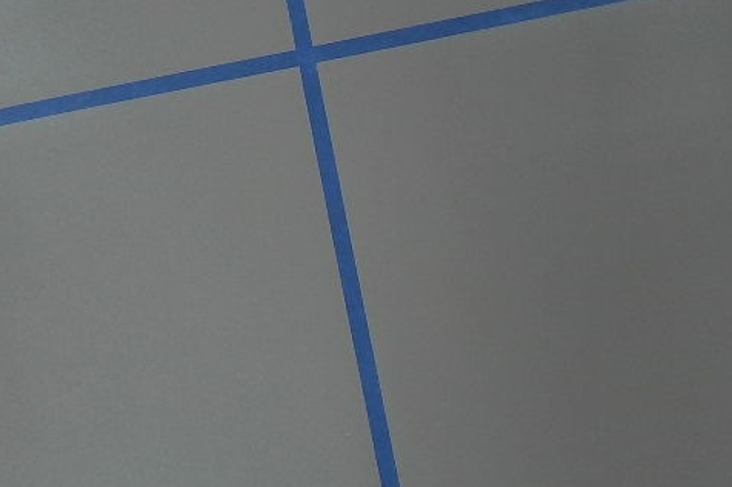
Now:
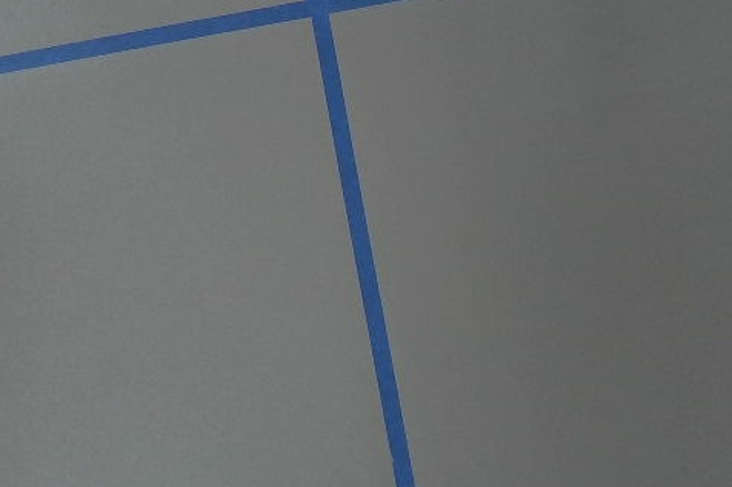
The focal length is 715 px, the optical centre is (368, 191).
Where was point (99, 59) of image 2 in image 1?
[93, 110]
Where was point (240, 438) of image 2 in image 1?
[235, 482]
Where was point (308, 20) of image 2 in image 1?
[296, 69]
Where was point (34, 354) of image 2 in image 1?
[31, 401]
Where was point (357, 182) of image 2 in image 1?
[346, 226]
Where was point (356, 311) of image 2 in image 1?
[347, 353]
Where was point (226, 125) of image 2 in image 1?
[218, 173]
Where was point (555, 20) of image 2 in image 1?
[537, 66]
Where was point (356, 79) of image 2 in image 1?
[343, 125]
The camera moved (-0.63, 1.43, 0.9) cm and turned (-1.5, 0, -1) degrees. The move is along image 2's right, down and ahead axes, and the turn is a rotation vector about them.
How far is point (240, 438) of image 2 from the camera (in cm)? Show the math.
Same point in image 1: (235, 482)
Lens distortion: small
Without the rotation = (235, 482) rotated by (1.5, 0, 1) degrees = (232, 458)
Parallax in y = 458 − 438 = 20 px
Pixels from centre = 458 − 191 = 267 px
Depth = (focal length × move down − pixels from centre × move ahead) ÷ parallax = (715 × 1.43 − 267 × 0.9) ÷ 20 = (1022.45 − 240.3) ÷ 20 = 782.15 ÷ 20 = 39.1 cm
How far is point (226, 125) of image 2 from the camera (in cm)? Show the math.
Same point in image 1: (218, 173)
Lens distortion: small
Without the rotation = (218, 173) rotated by (1.5, 0, 1) degrees = (218, 152)
Parallax in y = 152 − 125 = 27 px
Pixels from centre = 152 − 191 = -39 px
Depth = (focal length × move down − pixels from centre × move ahead) ÷ parallax = (715 × 1.43 − (-39) × 0.9) ÷ 27 = (1022.45 − (-35.1)) ÷ 27 = 1057.55 ÷ 27 = 39.2 cm
